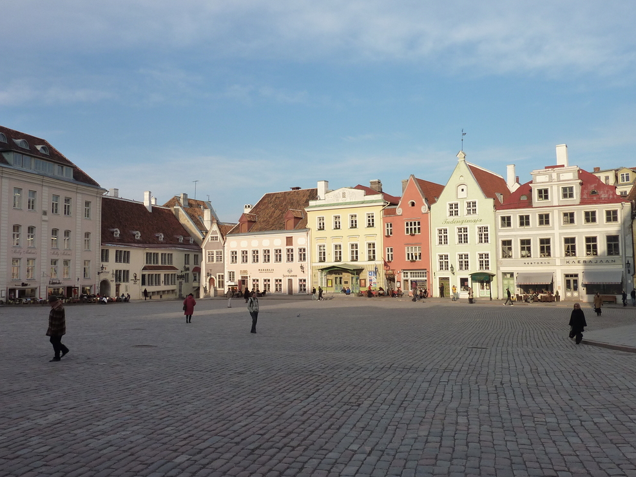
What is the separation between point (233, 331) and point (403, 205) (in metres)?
40.4

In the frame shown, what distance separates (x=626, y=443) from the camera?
23.9ft

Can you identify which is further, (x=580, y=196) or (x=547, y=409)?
(x=580, y=196)

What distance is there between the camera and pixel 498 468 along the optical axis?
6.42 metres

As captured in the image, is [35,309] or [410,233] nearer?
[35,309]

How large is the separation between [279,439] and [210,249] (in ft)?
221

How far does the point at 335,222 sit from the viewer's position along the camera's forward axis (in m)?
65.2

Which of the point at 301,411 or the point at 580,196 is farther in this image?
the point at 580,196

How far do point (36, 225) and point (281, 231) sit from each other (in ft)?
87.6

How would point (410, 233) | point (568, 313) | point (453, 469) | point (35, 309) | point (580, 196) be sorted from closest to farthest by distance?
point (453, 469) → point (568, 313) → point (35, 309) → point (580, 196) → point (410, 233)

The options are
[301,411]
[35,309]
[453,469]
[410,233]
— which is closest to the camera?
[453,469]

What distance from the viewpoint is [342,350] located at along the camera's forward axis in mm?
16929

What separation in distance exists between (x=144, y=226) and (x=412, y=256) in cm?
3298

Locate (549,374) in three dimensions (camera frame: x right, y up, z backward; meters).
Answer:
(5.08, -2.97, -12.48)

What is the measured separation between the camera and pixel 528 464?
657 centimetres

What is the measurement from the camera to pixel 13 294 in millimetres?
49027

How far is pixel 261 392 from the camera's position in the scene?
421 inches

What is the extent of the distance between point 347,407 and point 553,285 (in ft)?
151

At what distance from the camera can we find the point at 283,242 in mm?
68212

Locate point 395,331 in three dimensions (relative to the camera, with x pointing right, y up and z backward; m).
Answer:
(3.14, -3.75, -22.98)

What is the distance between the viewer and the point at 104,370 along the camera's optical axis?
43.8 feet

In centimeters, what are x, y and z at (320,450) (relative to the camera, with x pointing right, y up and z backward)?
(3, -265, -715)

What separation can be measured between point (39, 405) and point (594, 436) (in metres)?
8.63
